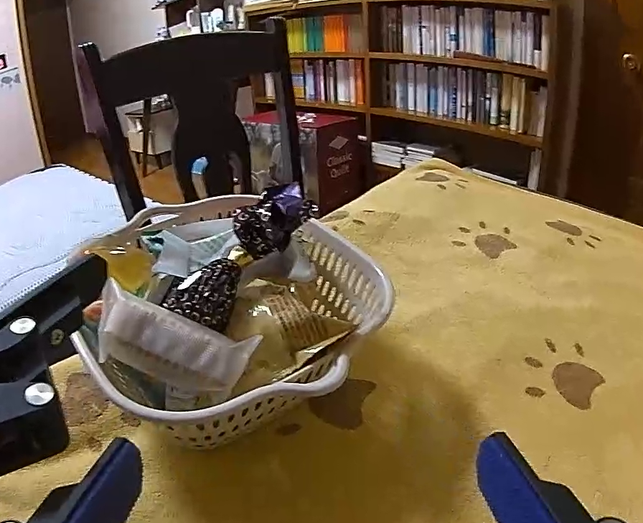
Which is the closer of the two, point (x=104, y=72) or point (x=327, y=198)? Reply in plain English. It looks like point (x=104, y=72) is nearer.
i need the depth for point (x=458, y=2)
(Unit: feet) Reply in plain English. About 4.7 feet.
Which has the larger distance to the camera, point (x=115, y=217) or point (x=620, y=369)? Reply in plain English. Point (x=115, y=217), by depth.
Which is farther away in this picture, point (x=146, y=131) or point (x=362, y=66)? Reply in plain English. Point (x=146, y=131) is the more distant one.
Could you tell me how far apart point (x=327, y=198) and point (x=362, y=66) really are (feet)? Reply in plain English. They're about 2.1 feet apart.
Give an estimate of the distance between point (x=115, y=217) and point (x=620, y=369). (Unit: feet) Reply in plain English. Roughly 5.0 feet.
